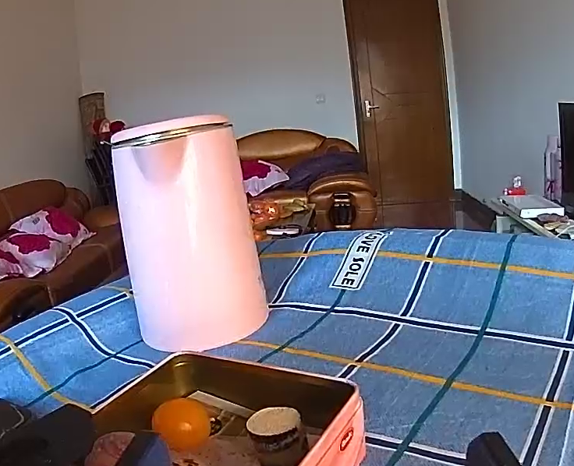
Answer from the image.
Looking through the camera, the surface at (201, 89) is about 4.31m away.
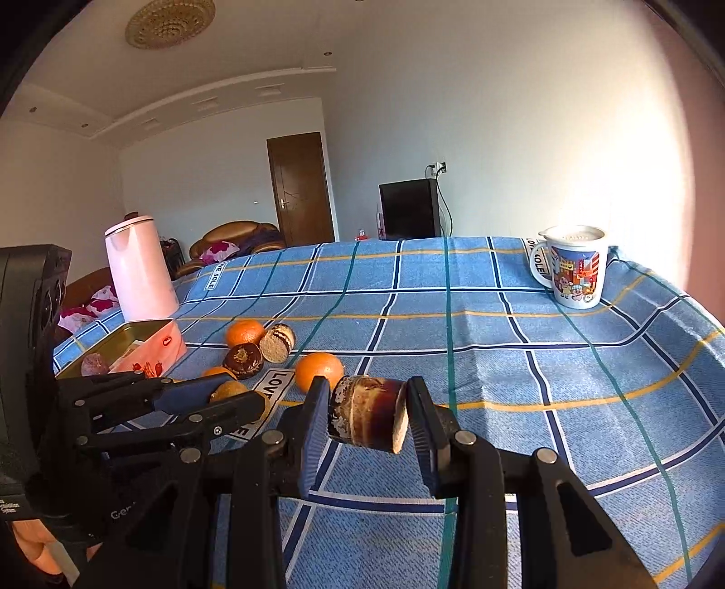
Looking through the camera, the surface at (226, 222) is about 3.82m away.
